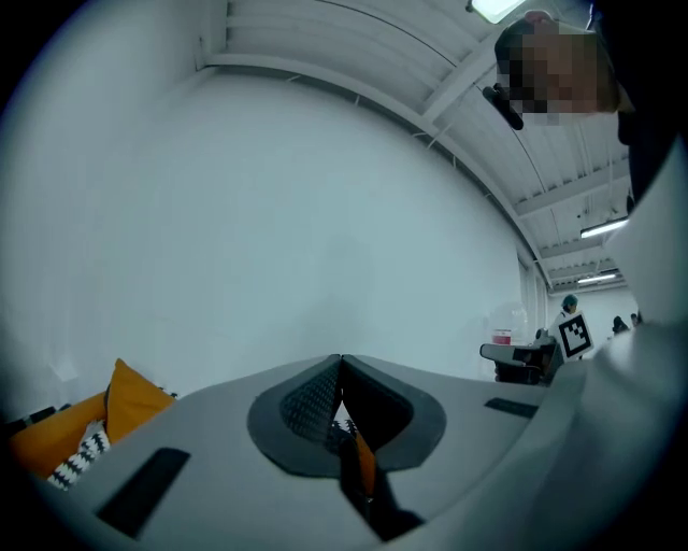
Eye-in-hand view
**Question:** Is the point at (460, 344) further back in the scene than the point at (330, 175)?
**Answer:** yes

**Question:** The point at (486, 322) is how far from the camera in centimetres?
**Answer:** 94.2 cm

**Question:** Does the point at (409, 266) or the point at (248, 239) sit farther from the camera?
**Answer:** the point at (409, 266)

**Question:** What's the depth of the point at (319, 231) in this frame in centimetres?
**Answer:** 60.6 cm

**Question:** Check: the point at (455, 277) nearer than 40 cm to camera?
**Answer:** no

**Question:** How far off is the point at (455, 277) from the point at (248, 239) in centimetres?
**Answer:** 106.7 cm

**Question:** Q: distance between the point at (486, 322) and the point at (460, 344) in centimetres?
**Answer:** 39.0 cm

